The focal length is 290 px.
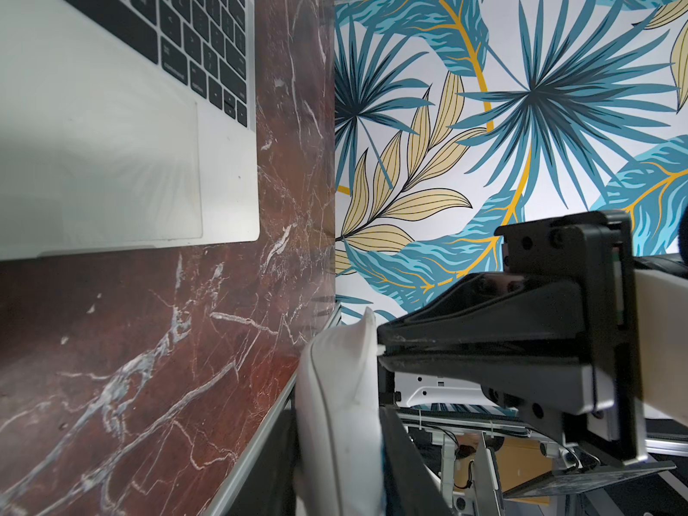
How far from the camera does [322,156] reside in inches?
22.72

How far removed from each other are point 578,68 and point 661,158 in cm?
25.8

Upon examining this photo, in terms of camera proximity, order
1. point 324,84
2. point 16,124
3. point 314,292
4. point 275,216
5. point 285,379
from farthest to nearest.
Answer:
point 324,84 → point 314,292 → point 285,379 → point 275,216 → point 16,124

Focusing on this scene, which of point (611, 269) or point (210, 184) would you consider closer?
point (611, 269)

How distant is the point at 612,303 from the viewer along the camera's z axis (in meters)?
0.119

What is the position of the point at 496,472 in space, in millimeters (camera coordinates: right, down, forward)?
(348, 459, 670)

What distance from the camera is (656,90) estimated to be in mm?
638

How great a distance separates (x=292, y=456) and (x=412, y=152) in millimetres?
742

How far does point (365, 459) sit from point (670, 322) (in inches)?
5.19

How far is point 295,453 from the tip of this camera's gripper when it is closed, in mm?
19

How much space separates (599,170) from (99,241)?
0.899 metres

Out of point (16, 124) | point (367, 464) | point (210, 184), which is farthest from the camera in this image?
point (210, 184)

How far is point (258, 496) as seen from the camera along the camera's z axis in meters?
0.061

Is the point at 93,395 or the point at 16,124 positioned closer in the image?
the point at 16,124

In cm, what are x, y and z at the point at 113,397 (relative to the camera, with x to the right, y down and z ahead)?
(-11.7, 6.6, 14.3)

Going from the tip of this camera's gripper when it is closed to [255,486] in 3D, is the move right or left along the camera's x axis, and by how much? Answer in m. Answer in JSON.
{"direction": "left", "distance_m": 0.017}

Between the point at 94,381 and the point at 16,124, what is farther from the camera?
the point at 94,381

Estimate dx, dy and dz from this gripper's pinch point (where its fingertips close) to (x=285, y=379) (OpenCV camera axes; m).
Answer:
(-0.078, 0.103, 0.295)

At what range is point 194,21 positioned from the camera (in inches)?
7.22

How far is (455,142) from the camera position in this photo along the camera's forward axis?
71.4cm

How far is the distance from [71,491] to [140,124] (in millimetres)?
163

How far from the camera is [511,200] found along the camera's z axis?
709mm

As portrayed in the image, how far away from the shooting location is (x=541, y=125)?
0.682 meters

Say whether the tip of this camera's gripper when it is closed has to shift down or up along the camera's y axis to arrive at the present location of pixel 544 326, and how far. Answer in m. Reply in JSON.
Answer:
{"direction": "up", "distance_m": 0.024}

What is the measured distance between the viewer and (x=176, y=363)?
7.34 inches

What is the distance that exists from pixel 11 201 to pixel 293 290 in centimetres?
32.7

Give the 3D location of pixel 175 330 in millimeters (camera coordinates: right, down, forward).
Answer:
(-109, 44, 185)
